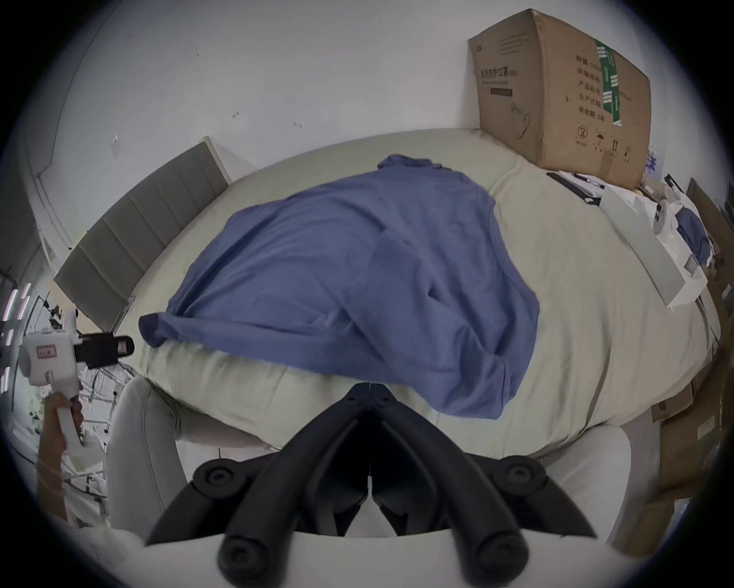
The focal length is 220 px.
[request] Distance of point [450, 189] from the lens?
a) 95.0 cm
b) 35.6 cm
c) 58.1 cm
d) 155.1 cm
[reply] b)
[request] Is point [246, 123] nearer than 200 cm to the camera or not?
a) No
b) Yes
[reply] b)
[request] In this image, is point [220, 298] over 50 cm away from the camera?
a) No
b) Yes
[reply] a)
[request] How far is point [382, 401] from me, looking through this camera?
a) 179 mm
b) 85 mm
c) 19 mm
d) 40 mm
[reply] b)
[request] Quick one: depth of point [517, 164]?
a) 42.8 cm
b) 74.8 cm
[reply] a)
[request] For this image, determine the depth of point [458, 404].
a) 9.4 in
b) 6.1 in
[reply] b)
